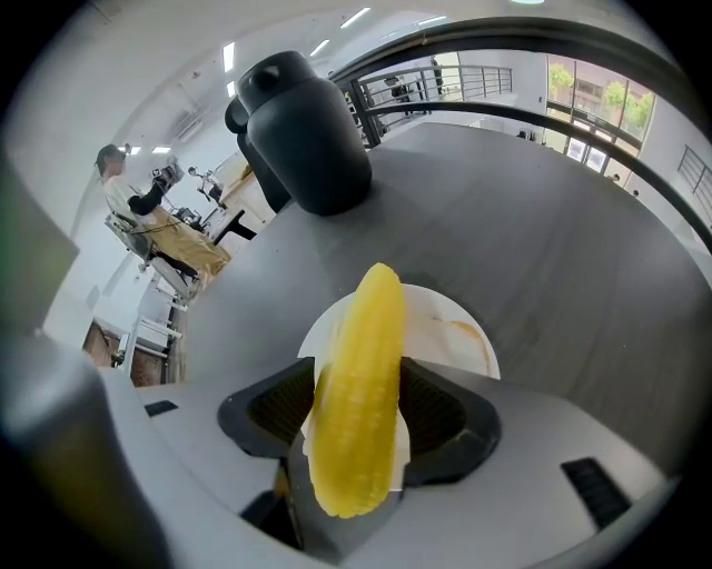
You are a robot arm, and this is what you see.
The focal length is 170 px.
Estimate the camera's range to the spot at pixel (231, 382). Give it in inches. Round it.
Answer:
6 in
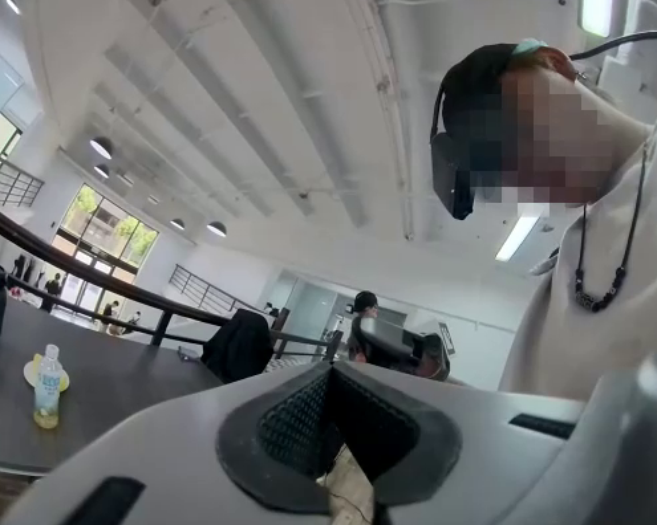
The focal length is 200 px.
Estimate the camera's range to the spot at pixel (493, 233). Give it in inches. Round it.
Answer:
81 in
